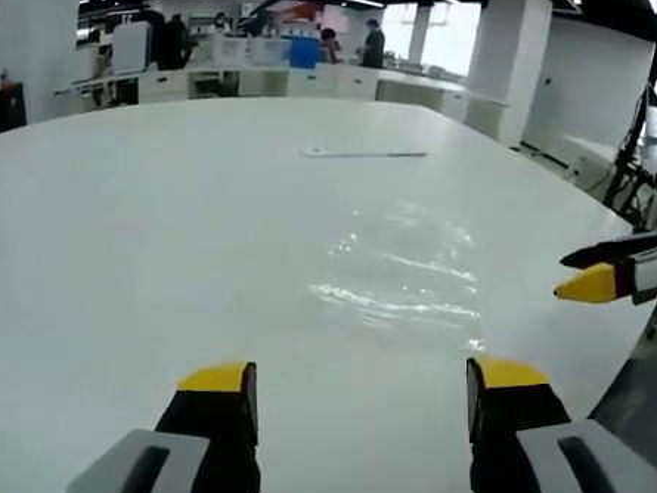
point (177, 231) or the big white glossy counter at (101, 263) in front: big white glossy counter at (101, 263)
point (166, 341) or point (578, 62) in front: point (166, 341)
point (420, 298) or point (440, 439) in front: point (440, 439)
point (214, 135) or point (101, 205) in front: point (101, 205)
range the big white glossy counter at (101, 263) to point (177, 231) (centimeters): 10.5
